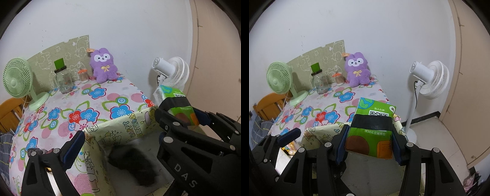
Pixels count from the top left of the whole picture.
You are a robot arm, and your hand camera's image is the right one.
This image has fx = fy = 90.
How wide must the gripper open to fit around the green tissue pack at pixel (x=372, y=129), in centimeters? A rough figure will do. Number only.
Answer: 5
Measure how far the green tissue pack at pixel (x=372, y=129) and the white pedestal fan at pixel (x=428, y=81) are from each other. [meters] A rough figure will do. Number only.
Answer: 0.59
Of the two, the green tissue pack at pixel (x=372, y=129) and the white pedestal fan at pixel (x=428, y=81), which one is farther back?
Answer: white pedestal fan
